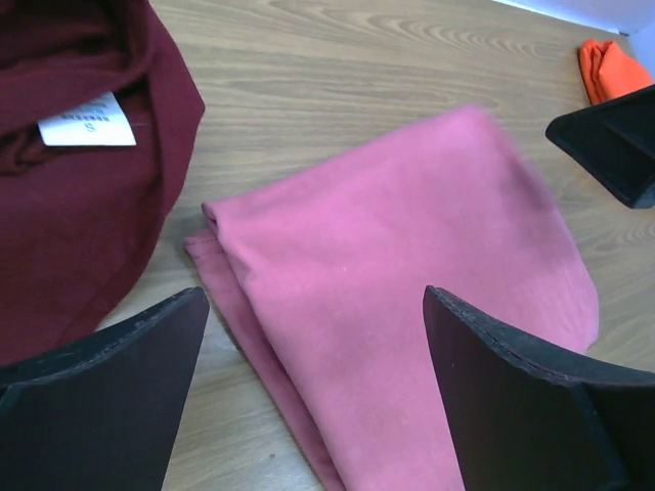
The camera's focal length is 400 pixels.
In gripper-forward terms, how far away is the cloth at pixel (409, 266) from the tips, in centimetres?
7.8
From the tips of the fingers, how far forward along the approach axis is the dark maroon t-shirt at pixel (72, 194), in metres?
0.027
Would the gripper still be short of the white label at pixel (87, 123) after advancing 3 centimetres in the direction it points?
yes
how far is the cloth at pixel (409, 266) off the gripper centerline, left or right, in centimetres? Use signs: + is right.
5.9
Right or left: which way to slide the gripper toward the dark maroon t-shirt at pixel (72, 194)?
left
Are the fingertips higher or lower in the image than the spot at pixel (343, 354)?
higher
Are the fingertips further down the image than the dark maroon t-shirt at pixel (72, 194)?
yes
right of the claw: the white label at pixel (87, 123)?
no
